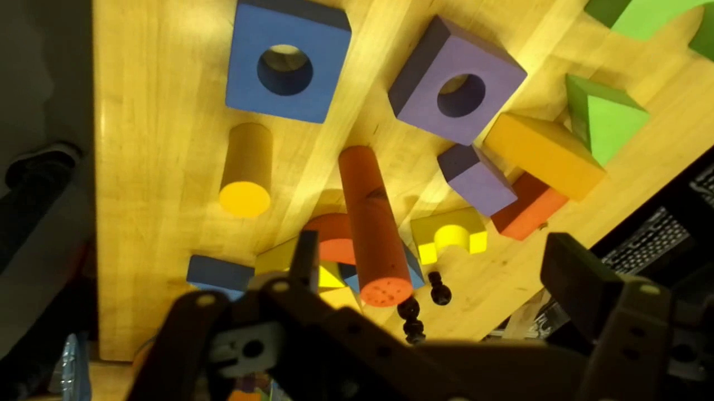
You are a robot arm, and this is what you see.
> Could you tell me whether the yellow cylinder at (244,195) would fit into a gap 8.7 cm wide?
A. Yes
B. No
A. Yes
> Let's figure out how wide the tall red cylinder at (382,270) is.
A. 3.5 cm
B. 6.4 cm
A. 3.5 cm
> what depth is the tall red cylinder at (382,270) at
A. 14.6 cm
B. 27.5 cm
B. 27.5 cm
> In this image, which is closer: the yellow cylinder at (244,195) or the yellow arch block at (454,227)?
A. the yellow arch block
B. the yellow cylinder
B. the yellow cylinder
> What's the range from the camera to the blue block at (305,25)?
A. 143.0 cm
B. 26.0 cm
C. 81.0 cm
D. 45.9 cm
B. 26.0 cm
